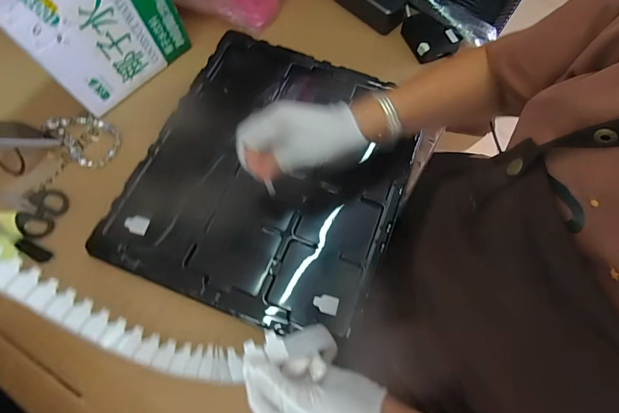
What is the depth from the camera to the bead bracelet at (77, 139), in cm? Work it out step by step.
Edge pixels: (45, 122), (116, 154)
Actual size across the view ≈ 10.9 cm
Size in pixels = √((116 - 45)² + (154 - 122)²) = 78 px
Focal length ≈ 370 px
Distance = focal length · actual size / size in pixels = 370 · 10.9 / 78 = 51.7 cm
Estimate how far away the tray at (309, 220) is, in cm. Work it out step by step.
Edge pixels: (157, 136), (389, 233)
Actual size across the view ≈ 34.0 cm
Size in pixels = √((389 - 157)² + (233 - 136)²) = 251 px
Distance = focal length · actual size / size in pixels = 370 · 34.0 / 251 = 50.1 cm
